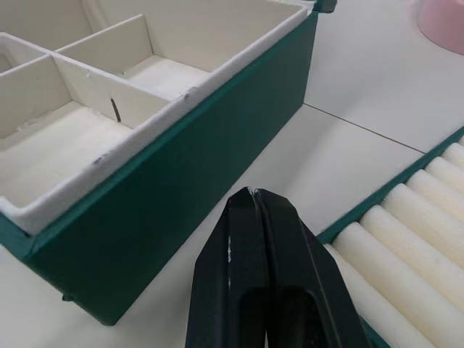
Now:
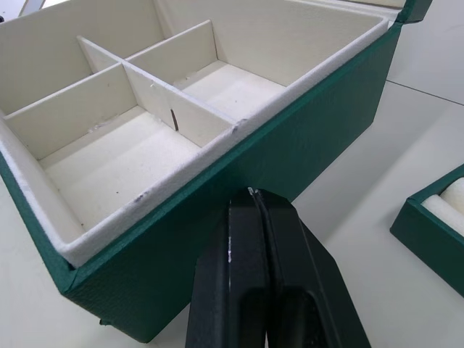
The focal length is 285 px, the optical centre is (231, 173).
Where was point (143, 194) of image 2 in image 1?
moved
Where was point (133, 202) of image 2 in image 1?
moved
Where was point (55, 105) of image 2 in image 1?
out of view
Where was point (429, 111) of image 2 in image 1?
[331, 137]
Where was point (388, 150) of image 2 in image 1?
[286, 181]
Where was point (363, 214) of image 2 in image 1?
hidden
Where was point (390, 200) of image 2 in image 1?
hidden
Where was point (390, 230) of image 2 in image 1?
hidden
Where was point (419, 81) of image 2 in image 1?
[324, 105]
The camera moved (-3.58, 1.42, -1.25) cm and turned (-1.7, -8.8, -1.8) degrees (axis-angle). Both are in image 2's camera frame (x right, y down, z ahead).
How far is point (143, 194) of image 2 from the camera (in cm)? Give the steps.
Match in image 1: it moved, so can't triangulate
Estimated depth ≈ 7.3 cm
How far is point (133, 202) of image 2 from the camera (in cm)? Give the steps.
Match in image 1: it moved, so can't triangulate
Estimated depth ≈ 7.2 cm
